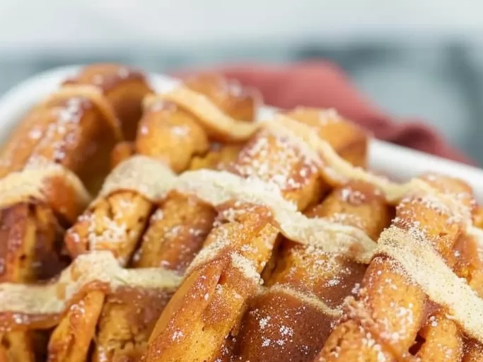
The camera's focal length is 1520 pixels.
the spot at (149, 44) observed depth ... 701mm
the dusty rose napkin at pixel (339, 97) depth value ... 560mm
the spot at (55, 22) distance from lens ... 691mm
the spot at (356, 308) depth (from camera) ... 389mm
